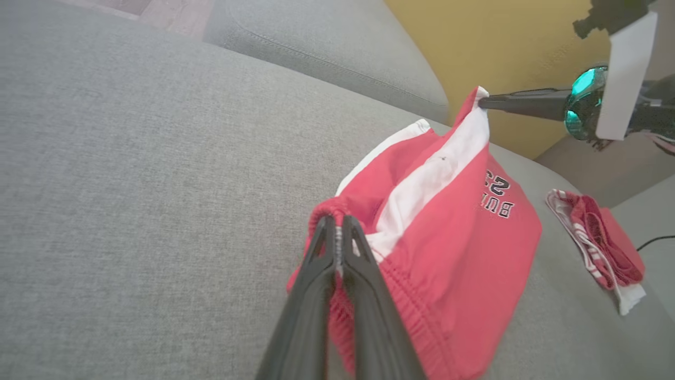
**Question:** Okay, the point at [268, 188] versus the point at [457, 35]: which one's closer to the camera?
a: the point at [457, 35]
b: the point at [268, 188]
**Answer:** b

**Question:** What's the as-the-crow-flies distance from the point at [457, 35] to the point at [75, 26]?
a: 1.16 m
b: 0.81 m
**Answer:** b

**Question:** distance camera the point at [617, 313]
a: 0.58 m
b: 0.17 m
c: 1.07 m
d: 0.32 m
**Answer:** d

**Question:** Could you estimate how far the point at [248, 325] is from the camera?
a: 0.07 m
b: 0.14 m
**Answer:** b

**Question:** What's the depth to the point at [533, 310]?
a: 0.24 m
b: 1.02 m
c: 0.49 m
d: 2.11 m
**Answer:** a

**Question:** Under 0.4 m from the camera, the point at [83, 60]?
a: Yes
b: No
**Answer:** a

